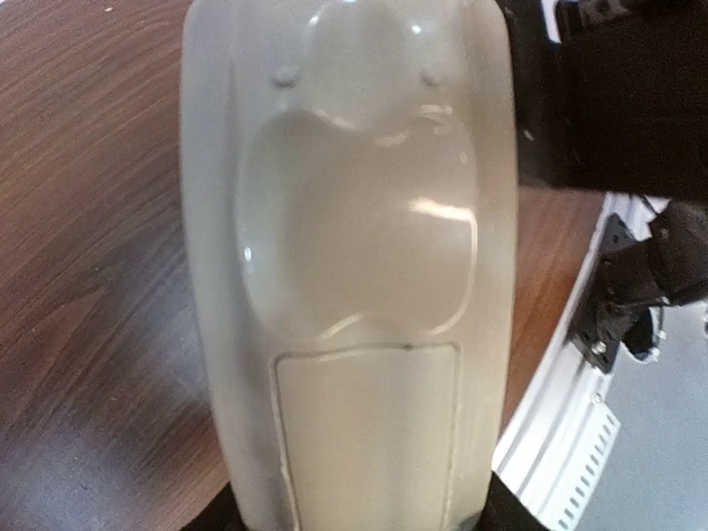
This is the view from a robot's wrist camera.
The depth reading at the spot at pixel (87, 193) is 0.204 m.
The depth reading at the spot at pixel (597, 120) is 0.082 m.
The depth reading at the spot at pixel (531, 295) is 0.297 m.
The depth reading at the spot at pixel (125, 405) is 0.177 m.
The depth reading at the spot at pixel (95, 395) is 0.172 m.
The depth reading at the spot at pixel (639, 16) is 0.063 m.
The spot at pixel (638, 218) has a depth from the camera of 0.411 m.
